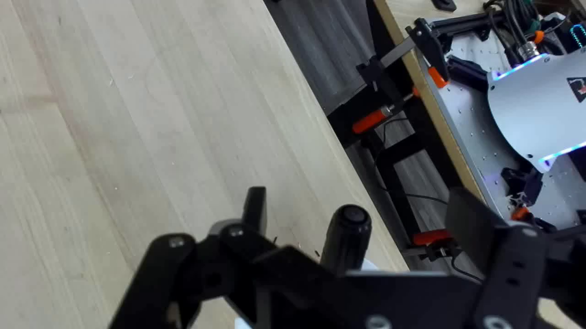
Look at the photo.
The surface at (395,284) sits 3.7in from the camera.
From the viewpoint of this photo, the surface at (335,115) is 27.8in away.
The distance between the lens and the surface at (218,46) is 13.1in.
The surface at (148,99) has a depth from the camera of 10.8in.
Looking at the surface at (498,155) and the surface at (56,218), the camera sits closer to the surface at (56,218).
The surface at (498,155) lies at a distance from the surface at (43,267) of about 22.9in.
